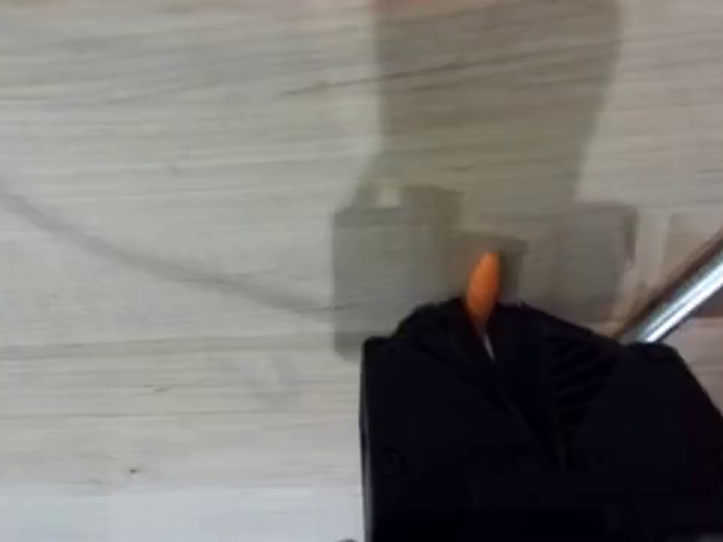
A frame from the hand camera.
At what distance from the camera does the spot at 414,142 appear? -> 17.5 cm.
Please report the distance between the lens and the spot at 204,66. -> 16.2 cm.
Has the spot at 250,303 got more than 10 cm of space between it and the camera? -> Yes.
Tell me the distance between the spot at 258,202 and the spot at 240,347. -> 6.3 cm.
